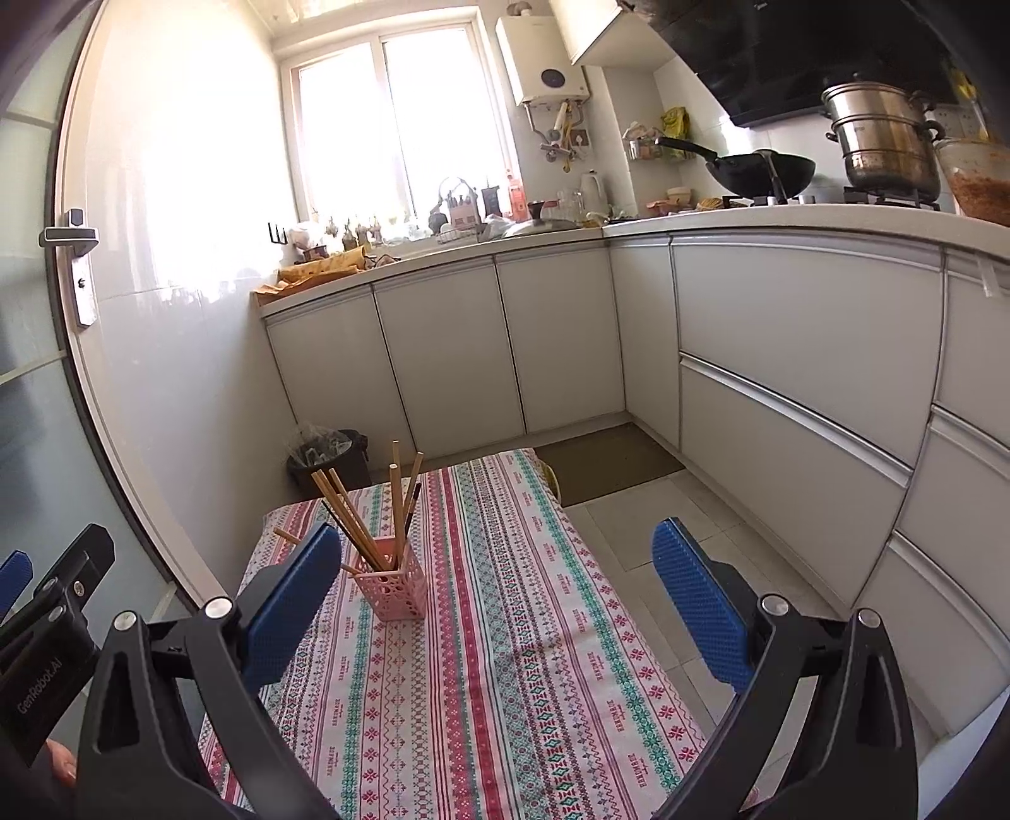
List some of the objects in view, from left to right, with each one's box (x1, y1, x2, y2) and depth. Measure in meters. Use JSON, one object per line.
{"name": "black trash can", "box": [287, 429, 372, 500], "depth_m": 1.111}
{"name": "pink plastic basket", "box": [354, 538, 427, 621], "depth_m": 0.455}
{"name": "metal pot lid", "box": [504, 219, 579, 238], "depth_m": 1.287}
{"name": "orange bottle", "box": [507, 173, 530, 223], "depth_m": 1.612}
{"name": "brown floor mat", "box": [535, 423, 684, 507], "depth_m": 1.307}
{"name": "black wok", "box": [656, 137, 816, 204], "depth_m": 0.620}

